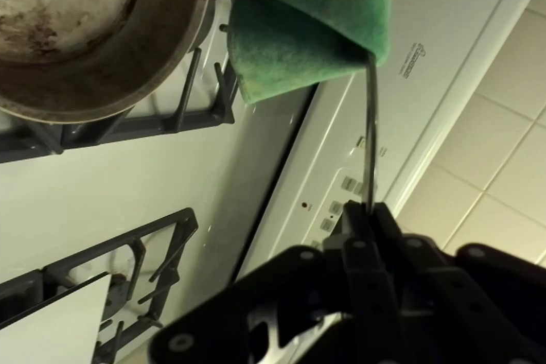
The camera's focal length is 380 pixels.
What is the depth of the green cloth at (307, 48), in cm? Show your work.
Physical span ≈ 6.3 cm
Endpoints: (228, 48), (387, 48)
Span in pixels = 387 − 228 = 159 px
Depth = focal length × physical span ÷ span in pixels = 380 × 6.3 ÷ 159 = 15.1 cm
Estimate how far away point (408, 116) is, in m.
0.45
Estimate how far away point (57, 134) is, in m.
0.30
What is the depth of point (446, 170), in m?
0.55
